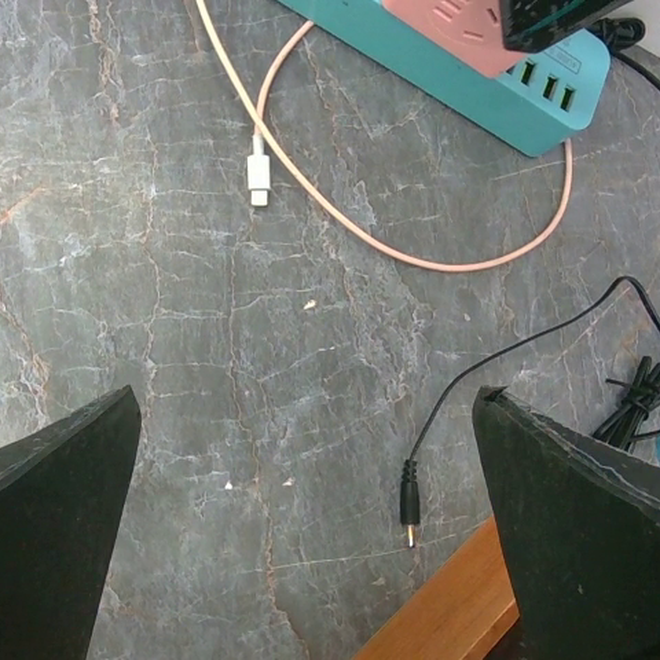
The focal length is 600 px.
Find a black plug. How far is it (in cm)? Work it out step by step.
Pixel: (409, 488)
Opposite edges: (410, 459), (410, 546)
Size in the image = 546 - 459 = 87 px
Real size ≈ 3.6 cm
Depth = focal length · real size / size in the image = 600 · 3.6 / 87 = 24.8 cm
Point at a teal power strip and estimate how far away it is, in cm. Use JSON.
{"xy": [534, 103], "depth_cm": 25.3}
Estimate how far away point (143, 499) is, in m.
0.222
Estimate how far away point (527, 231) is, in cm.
28.5
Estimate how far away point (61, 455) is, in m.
0.103
